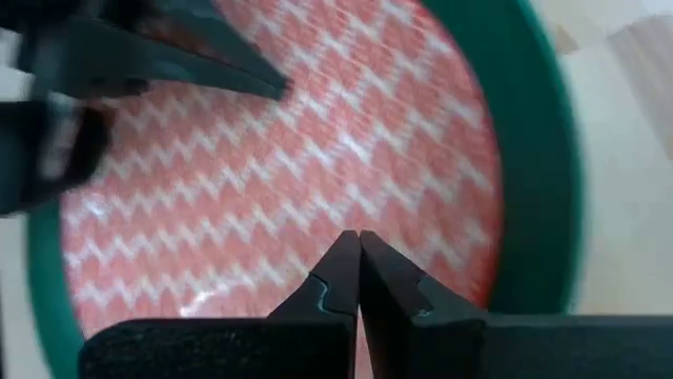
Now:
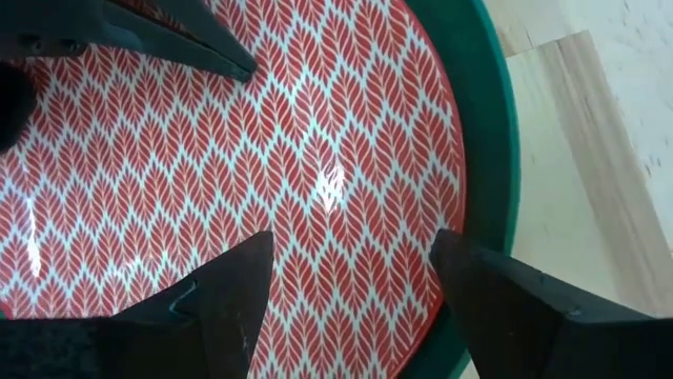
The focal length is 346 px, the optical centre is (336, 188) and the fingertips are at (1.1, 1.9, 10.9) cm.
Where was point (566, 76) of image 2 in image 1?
[645, 65]
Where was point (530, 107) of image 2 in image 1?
[602, 106]
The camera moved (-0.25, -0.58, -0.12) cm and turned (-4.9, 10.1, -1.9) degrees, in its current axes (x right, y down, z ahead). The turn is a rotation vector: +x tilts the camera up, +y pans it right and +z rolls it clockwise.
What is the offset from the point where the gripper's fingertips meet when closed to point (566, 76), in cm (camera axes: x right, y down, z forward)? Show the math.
Match in image 1: (645, 65)
Lens distortion: small
Corrected for the turn = (645, 65) rotated by (4.9, -10.1, 1.9) degrees = (560, 57)
Parallax in y = 57 - 76 = -19 px
Pixels from centre = 57 - 188 = -131 px
Depth = (focal length * move down - pixels from centre * move ahead) / parallax = (346 * (-0.58) - (-131) * (-0.12)) / (-19) = (-200.68 - 15.72) / (-19) = -216.4 / (-19) = 11.4 cm
Right of the camera = (x - centre x) * depth / focal length = (566 - 336) * 11.4 / 346 = 7.6 cm
Down from the camera = (y - centre y) * depth / focal length = (76 - 188) * 11.4 / 346 = -3.7 cm
Offset = (right, down, depth) - fingertips = (7.6, -3.7, 11.4) - (1.1, 1.9, 10.9) = (6.5, -5.6, 0.5) cm
Is that point where the fingertips would close? no
